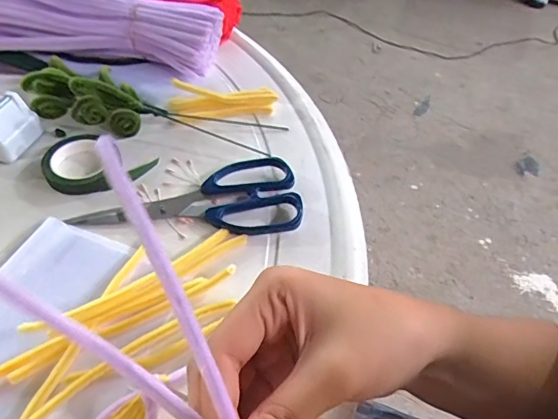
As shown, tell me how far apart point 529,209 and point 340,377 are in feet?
4.658

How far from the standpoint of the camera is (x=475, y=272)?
1.249 meters

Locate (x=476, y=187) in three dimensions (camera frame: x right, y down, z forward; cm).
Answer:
(61.4, -7.0, 145.9)

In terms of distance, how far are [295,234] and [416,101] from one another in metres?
1.526

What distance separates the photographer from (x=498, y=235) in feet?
4.379

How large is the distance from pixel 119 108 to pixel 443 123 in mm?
1457

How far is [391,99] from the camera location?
1746 millimetres

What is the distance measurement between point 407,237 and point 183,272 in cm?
108.4

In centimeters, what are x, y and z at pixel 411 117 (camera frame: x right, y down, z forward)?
(47.8, -33.0, 168.9)

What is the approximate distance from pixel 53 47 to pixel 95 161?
0.533 feet

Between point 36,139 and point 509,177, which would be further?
point 509,177

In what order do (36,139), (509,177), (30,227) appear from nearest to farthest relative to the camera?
(30,227) → (36,139) → (509,177)

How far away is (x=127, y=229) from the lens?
35.0 centimetres

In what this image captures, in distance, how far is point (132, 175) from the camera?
385mm

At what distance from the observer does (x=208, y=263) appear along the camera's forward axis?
1.089 feet

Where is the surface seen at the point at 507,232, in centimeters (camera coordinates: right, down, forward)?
(65.3, 6.6, 134.3)

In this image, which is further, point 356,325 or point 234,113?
point 234,113

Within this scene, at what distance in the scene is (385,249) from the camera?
4.198ft

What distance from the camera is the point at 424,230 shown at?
1.348 metres

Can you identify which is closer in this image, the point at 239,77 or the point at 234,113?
the point at 234,113

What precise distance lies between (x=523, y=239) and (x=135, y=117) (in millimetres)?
1235

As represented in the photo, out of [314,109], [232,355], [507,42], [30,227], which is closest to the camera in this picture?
[232,355]

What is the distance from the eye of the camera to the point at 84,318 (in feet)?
0.918
